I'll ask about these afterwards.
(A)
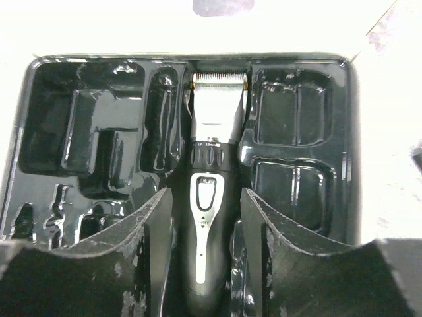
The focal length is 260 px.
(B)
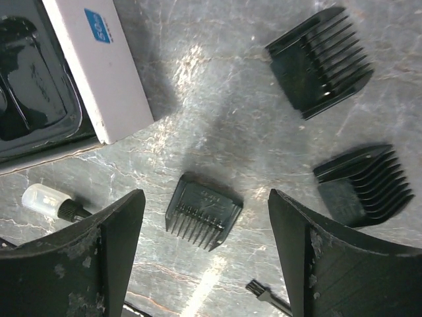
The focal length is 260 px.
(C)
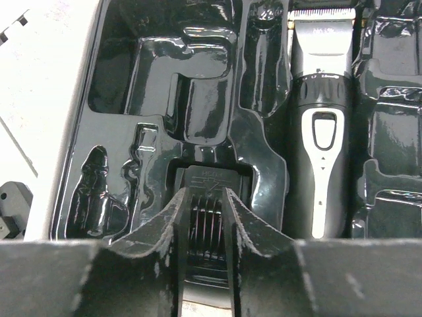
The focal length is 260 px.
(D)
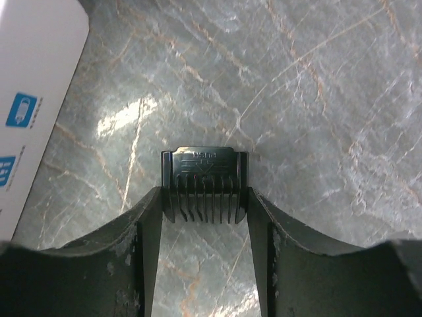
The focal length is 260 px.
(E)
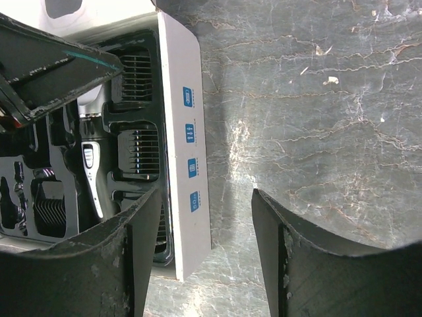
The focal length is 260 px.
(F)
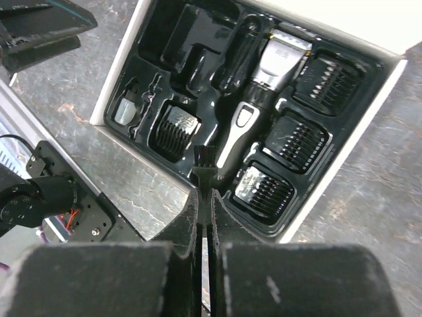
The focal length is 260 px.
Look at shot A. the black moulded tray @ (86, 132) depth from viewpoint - 250 mm
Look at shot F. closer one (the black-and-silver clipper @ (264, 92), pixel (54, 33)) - pixel (54, 33)
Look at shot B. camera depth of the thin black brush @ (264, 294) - 210 mm
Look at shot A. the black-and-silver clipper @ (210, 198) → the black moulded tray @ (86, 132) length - 151 mm
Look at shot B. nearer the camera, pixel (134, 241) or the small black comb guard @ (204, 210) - pixel (134, 241)
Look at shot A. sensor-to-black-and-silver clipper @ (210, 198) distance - 176 mm
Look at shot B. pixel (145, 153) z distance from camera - 190 mm
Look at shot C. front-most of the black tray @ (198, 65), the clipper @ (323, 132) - the clipper
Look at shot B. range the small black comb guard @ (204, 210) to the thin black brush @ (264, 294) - 92 mm
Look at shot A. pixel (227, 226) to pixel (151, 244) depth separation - 78 mm
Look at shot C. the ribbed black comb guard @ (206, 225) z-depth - 158 mm
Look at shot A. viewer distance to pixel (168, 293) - 173 mm
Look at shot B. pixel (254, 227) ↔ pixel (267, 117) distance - 83 mm
